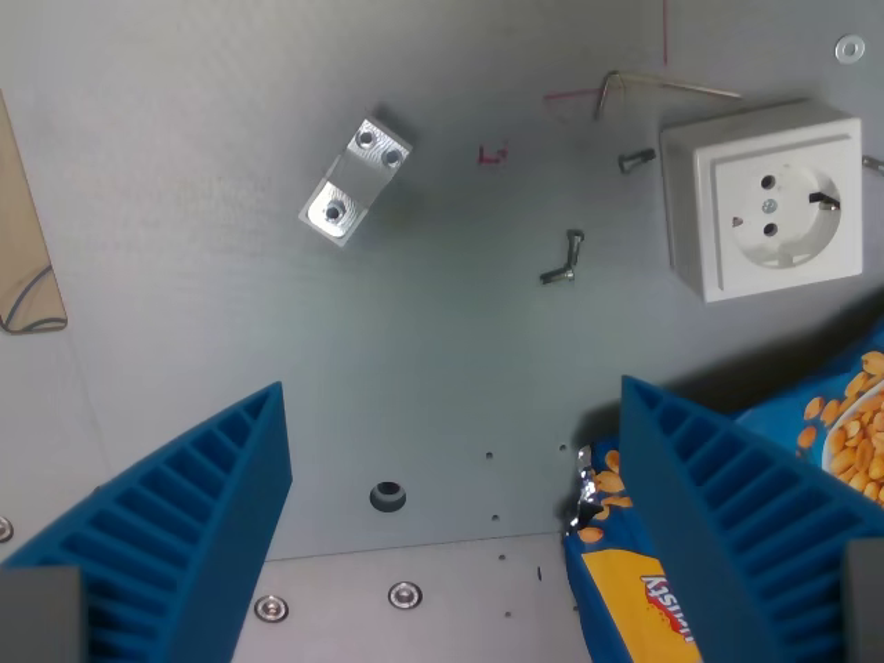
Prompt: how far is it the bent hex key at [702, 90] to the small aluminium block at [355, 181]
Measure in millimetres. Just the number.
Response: 148

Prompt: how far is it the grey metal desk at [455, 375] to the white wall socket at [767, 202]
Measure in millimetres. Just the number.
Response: 156

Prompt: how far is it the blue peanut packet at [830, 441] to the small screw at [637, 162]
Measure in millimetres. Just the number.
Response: 148

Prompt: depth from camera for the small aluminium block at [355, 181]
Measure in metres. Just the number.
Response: 0.335

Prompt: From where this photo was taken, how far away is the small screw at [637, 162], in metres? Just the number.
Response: 0.360

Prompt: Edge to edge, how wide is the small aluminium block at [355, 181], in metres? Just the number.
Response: 0.022

